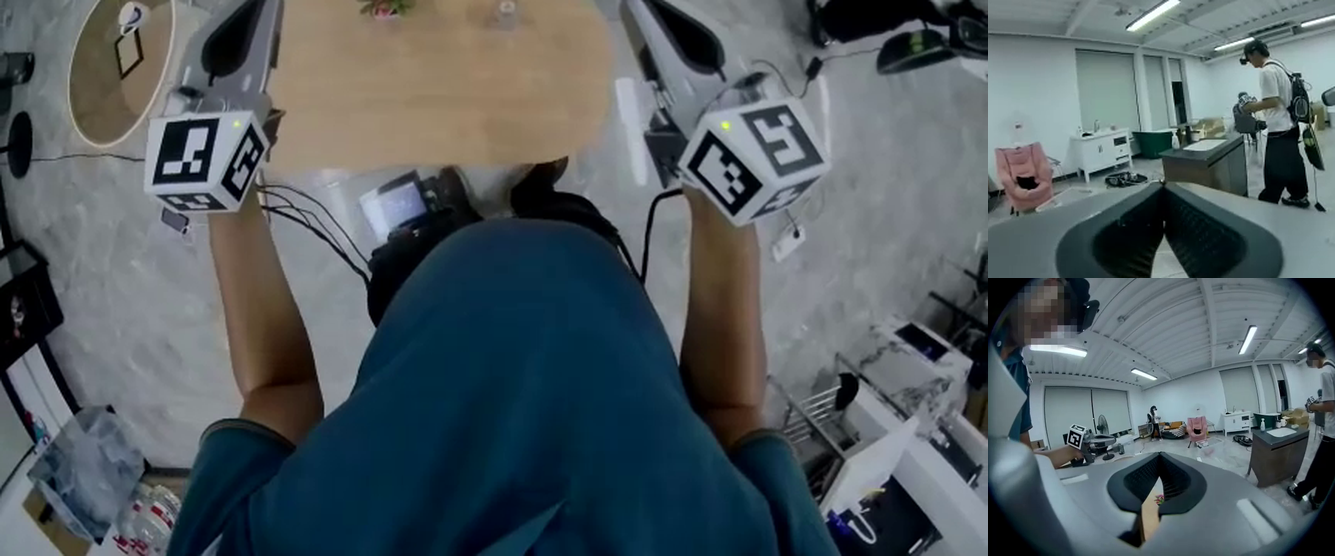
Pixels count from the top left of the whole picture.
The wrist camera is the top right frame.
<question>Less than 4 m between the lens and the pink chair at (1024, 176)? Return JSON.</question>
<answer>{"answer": true}</answer>
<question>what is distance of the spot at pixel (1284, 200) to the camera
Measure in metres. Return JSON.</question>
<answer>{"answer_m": 1.738}</answer>
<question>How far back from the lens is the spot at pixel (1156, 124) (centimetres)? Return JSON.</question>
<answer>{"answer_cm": 504.7}</answer>
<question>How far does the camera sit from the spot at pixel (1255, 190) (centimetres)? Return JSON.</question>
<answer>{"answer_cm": 219.9}</answer>
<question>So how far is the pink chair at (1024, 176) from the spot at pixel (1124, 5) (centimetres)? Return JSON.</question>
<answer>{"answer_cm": 290.0}</answer>
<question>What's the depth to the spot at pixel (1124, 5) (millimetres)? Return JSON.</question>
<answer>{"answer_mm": 2476}</answer>
